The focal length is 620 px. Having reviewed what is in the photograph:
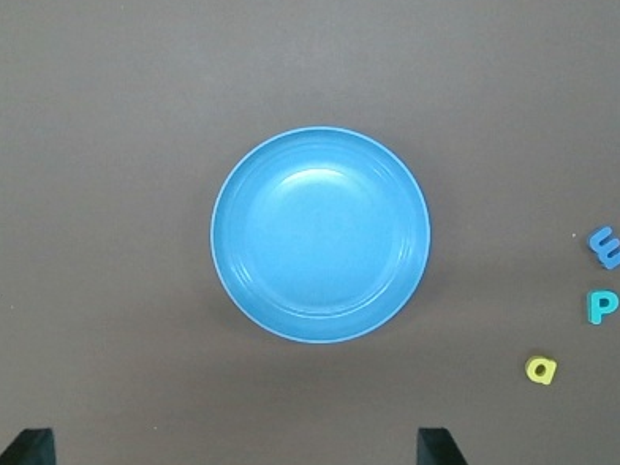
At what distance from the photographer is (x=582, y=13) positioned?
1.825 ft

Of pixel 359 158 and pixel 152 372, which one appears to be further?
pixel 152 372

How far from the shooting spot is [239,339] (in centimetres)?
59.4

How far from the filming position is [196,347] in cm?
59.5

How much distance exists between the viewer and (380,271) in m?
0.58

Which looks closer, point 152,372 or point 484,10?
point 484,10

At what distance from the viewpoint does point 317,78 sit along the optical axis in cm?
56.2

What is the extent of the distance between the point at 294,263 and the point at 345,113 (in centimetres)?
14.7

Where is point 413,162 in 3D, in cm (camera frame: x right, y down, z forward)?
(9.6, -6.6, 57.3)

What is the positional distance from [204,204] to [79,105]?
0.15 m

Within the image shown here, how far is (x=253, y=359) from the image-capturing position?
0.60 meters

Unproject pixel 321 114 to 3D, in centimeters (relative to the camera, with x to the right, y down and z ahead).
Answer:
(1.1, -11.0, 56.7)

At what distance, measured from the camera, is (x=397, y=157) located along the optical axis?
0.57 meters

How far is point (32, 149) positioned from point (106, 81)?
0.320ft

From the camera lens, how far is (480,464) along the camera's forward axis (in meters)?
0.61

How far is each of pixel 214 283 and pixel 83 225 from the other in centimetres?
13.8

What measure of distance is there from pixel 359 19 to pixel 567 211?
10.27 inches

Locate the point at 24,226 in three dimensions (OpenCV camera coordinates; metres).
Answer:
(-0.276, -0.005, 0.578)

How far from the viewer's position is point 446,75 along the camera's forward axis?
1.847 feet

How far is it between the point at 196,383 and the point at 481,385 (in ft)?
0.90
